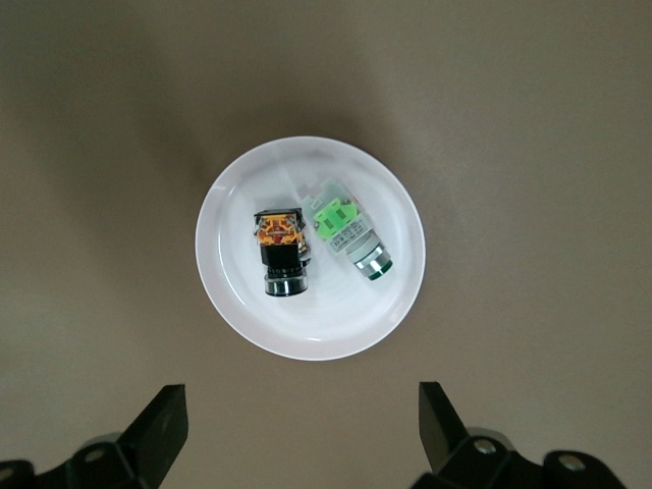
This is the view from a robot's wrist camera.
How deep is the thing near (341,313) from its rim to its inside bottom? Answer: 1.3 cm
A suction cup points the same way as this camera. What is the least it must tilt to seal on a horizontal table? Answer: 16 degrees
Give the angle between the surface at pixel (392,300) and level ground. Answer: 22 degrees
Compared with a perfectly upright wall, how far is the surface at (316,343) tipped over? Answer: 65 degrees
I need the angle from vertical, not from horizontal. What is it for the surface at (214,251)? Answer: 62 degrees
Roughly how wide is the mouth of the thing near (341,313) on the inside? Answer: 17.5 cm
